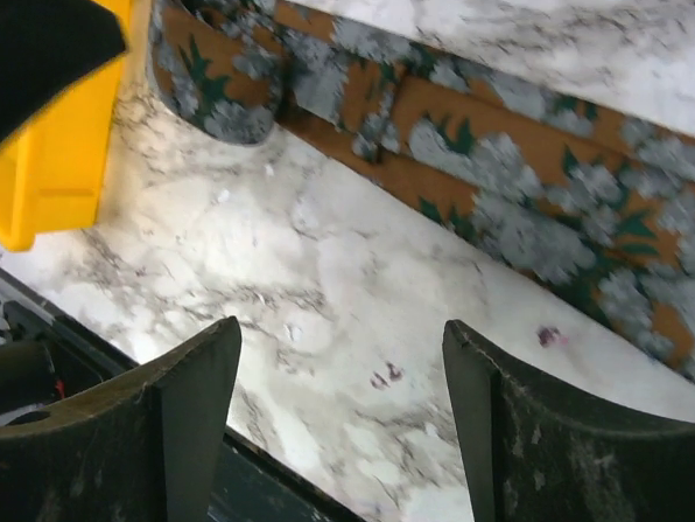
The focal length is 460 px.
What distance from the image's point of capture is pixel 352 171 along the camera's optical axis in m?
0.235

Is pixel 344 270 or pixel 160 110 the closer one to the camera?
pixel 344 270

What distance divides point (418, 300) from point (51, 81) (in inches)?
6.51

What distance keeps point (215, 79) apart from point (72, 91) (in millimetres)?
156

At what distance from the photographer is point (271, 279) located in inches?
10.81

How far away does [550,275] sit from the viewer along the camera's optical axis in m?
0.177

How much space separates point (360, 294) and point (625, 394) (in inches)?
4.96

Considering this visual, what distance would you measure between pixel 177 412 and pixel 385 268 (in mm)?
145

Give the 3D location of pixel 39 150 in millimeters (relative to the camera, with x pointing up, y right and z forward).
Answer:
(73, -203, 303)

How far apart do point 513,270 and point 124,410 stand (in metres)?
0.153

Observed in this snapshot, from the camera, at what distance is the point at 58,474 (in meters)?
0.060

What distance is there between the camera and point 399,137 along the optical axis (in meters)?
0.202

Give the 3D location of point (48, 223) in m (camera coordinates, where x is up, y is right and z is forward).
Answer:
(0.028, -0.222, 0.342)

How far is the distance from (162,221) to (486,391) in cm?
28.8

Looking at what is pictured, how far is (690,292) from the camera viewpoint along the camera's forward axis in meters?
0.152

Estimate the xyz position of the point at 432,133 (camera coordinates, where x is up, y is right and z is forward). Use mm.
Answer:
(54, 36, 194)

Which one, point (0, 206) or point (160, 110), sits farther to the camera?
point (0, 206)

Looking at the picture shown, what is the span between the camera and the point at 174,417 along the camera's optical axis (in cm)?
9.7

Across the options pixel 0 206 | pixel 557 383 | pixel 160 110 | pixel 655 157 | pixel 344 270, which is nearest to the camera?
pixel 557 383

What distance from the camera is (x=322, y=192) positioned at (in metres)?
0.246

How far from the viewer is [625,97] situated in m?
0.165

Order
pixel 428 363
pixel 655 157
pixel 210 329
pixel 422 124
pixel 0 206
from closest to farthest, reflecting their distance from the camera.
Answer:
pixel 210 329, pixel 655 157, pixel 422 124, pixel 428 363, pixel 0 206

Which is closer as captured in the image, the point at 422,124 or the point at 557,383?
the point at 557,383
